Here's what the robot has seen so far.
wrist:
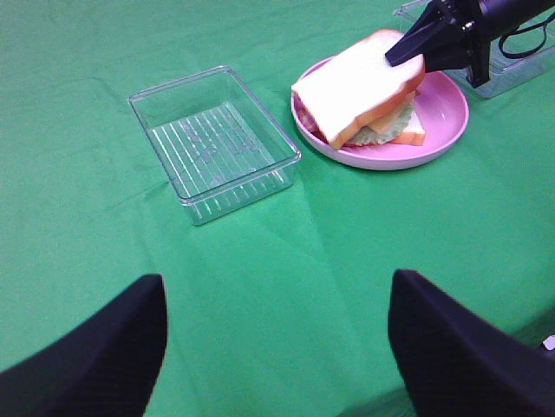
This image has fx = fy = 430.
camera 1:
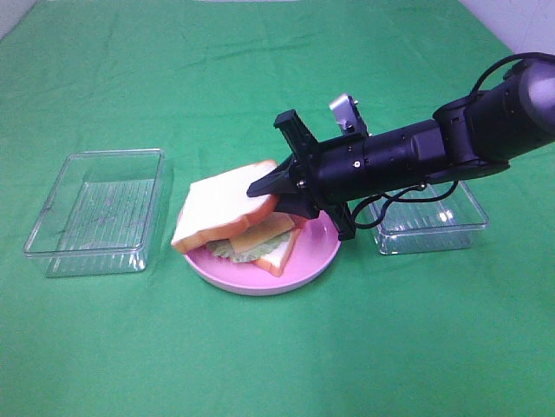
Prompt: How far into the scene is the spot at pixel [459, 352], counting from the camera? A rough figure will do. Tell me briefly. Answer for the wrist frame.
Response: 8 centimeters, roughly.

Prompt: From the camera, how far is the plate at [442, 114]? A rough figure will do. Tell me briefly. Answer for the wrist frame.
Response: 54 centimeters.

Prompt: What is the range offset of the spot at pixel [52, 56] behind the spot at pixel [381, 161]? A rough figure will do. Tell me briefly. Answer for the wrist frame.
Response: It's 20 centimeters deeper.

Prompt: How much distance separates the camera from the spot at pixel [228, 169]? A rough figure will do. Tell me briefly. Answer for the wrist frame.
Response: It's roughly 50 centimeters from the lens.

